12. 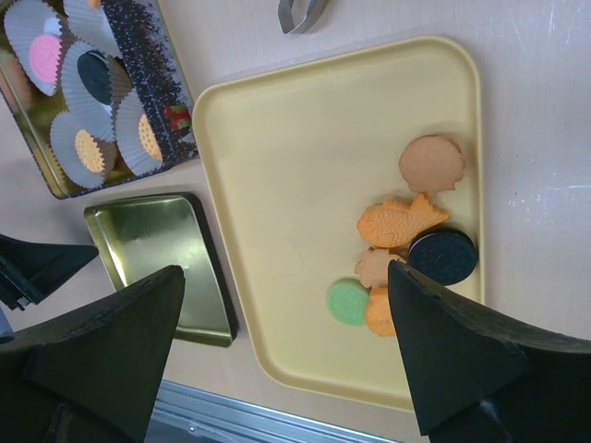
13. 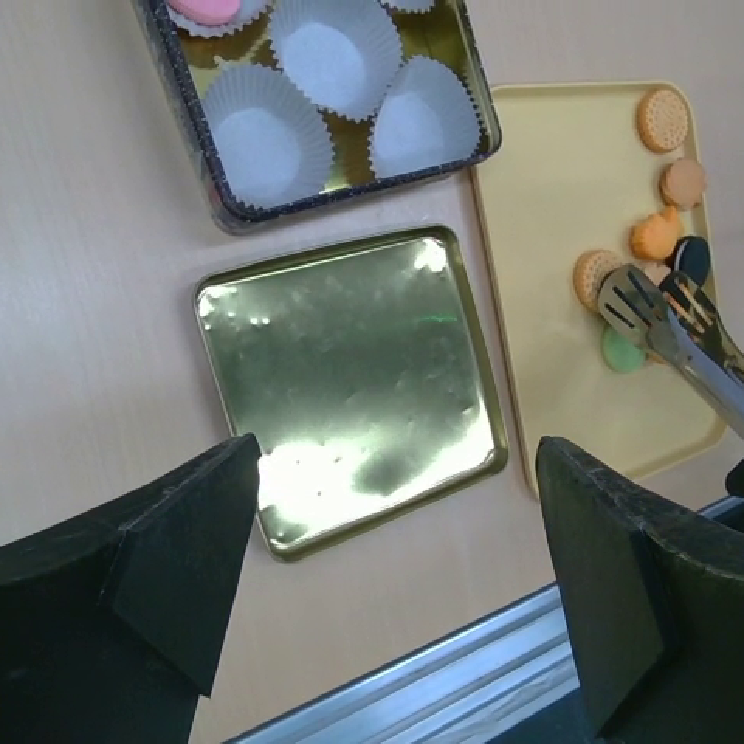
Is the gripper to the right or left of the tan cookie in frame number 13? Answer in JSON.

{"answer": "left"}

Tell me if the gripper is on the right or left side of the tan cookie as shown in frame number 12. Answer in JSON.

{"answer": "left"}

